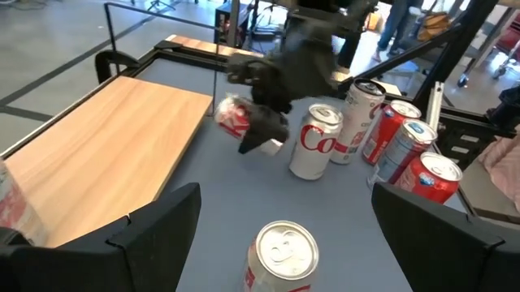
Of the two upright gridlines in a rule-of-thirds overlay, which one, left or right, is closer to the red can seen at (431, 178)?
Right.

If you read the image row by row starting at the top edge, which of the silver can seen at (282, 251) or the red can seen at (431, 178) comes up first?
The red can.

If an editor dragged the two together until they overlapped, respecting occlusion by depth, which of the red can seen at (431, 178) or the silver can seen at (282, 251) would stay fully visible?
The silver can.

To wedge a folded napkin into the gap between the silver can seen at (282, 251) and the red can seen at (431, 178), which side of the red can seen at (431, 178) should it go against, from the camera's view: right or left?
Left.

